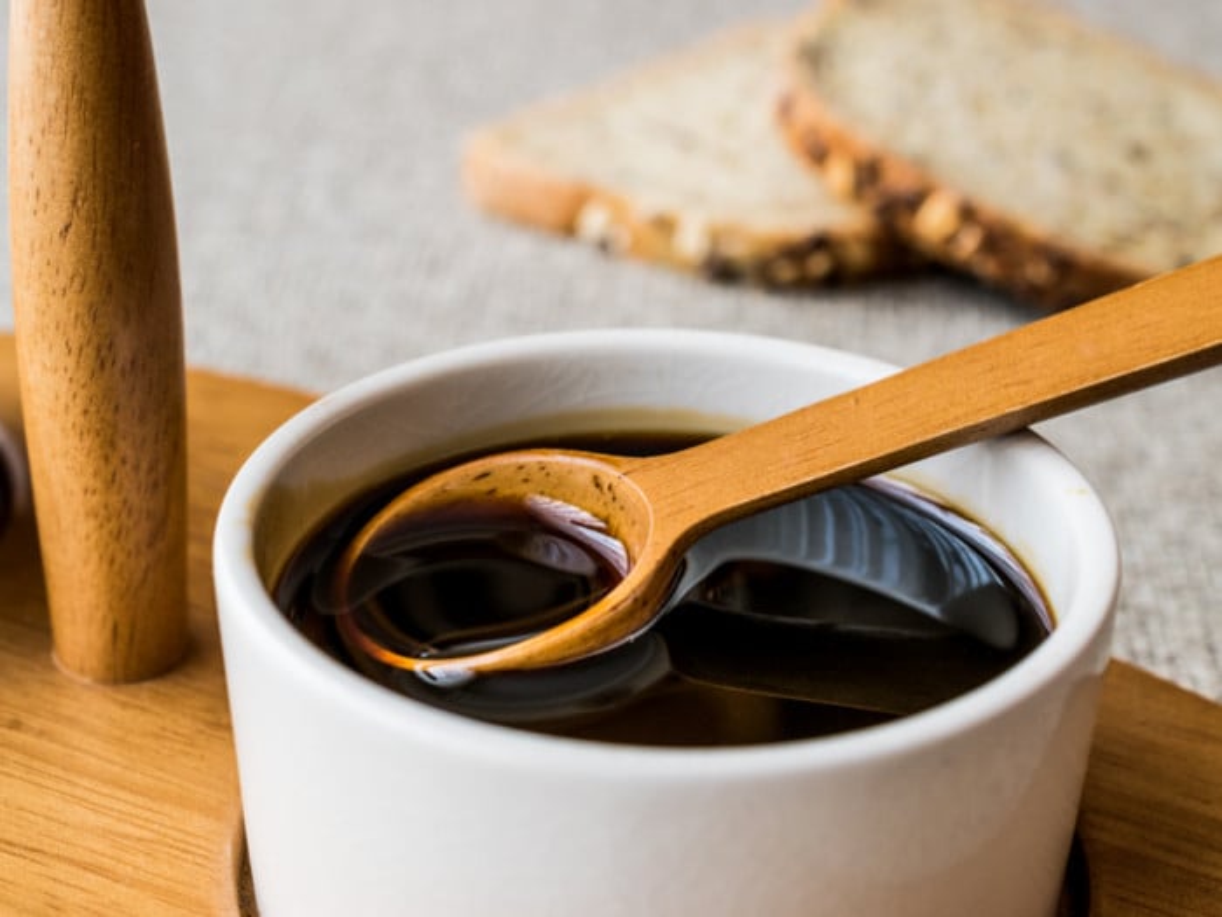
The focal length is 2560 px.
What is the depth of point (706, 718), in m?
0.22
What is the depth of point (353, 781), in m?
0.20
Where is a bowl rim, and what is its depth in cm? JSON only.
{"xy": [604, 755], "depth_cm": 19.5}
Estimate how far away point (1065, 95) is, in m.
0.45
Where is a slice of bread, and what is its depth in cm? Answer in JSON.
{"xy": [679, 172], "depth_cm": 41.9}
